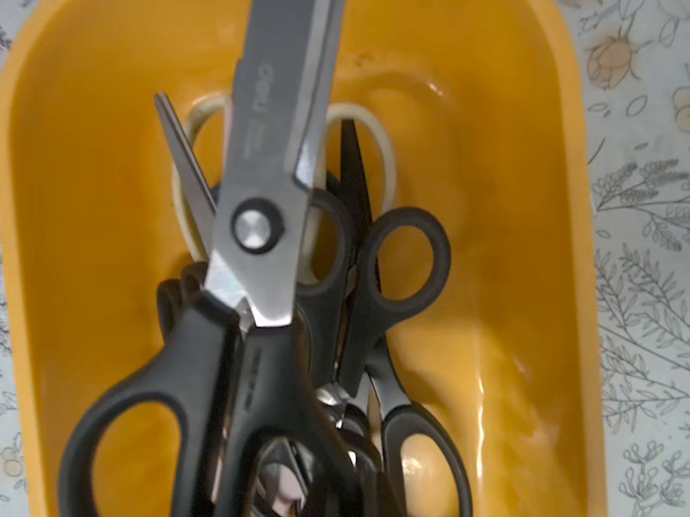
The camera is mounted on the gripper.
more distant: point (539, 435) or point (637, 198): point (637, 198)
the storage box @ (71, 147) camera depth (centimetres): 13.8
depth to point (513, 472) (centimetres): 16.2
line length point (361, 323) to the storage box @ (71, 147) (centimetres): 11.0
